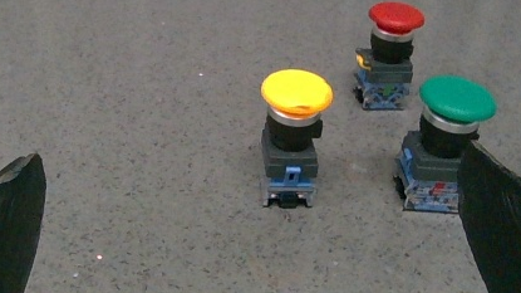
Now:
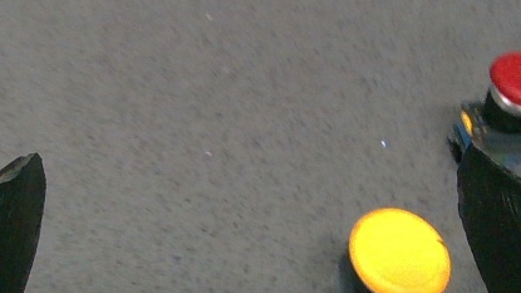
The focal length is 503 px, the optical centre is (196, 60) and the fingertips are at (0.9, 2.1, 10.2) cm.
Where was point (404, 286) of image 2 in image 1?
[299, 101]
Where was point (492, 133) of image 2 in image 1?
[379, 64]
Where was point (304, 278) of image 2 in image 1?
[237, 169]
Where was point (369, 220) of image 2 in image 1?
[275, 74]
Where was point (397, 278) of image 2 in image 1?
[294, 98]
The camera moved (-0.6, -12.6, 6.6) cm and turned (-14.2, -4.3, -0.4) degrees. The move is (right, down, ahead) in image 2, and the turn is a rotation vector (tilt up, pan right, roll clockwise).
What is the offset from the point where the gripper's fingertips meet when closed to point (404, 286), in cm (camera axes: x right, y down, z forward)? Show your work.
Same point in image 1: (299, 101)
Lens distortion: small
Corrected for the turn = (299, 101) rotated by (14.2, 4.3, 0.4) degrees = (341, -24)
Shift in y = -24 − 286 = -310 px
Pixels from centre = -24 − 60 = -84 px
Depth = (focal length × move down − pixels from centre × move ahead) / shift = (503 × (-12.6) − (-84) × 6.6) / (-310) = (-6337.8 − (-554.4)) / (-310) = -5783.4 / (-310) = 18.7 cm
Right of the camera = (x − centre x) × depth / focal length = (404 − 196) × 18.7 / 503 = 7.7 cm
Down from the camera = (y − centre y) × depth / focal length = (286 − 60) × 18.7 / 503 = 8.4 cm
Offset = (right, down, depth) − fingertips = (7.7, 8.4, 18.7) − (0.9, 2.1, 10.2) = (6.8, 6.3, 8.5) cm
Would closing now pinch that exact spot? no
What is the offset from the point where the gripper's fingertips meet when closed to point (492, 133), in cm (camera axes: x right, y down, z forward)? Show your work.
Same point in image 1: (379, 64)
Lens distortion: small
Corrected for the turn = (379, 64) rotated by (14.2, 4.3, 0.4) degrees = (430, -63)
Shift in y = -63 − 133 = -196 px
Pixels from centre = -63 − 60 = -123 px
Depth = (focal length × move down − pixels from centre × move ahead) / shift = (503 × (-12.6) − (-123) × 6.6) / (-196) = (-6337.8 − (-811.8)) / (-196) = -5526 / (-196) = 28.2 cm
Right of the camera ≈ 16.8 cm
Down from the camera ≈ 4.2 cm
Offset = (right, down, depth) − fingertips = (16.8, 4.2, 28.2) − (0.9, 2.1, 10.2) = (15.9, 2.1, 18.0) cm
Would closing now pinch that exact spot? no
